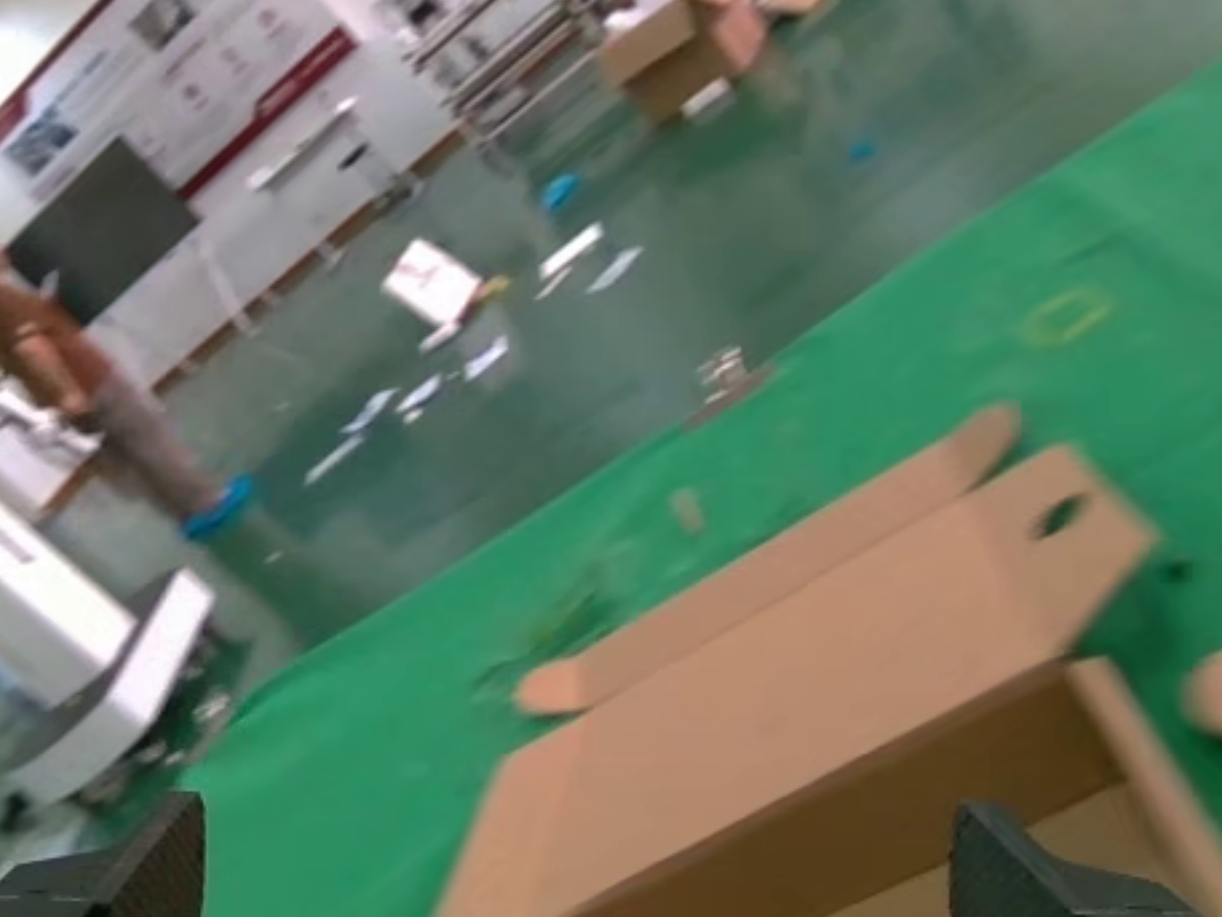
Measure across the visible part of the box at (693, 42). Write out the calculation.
Physical span ≈ 36.3 cm
Endpoints: (665, 6), (723, 79)
Span in the image = sqrt((723 - 665)^2 + (79 - 6)^2) = 93 px
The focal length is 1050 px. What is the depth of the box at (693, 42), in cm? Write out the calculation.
Depth = focal length * physical span / span in the image = 1050 * 36.3 / 93 = 409.8 cm
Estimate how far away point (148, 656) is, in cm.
294.9
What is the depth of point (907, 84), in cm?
321.4
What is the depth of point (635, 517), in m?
0.698
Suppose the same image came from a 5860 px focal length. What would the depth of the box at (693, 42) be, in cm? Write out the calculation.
Depth = focal length * physical span / span in the image = 5860 * 36.3 / 93 = 2287.3 cm
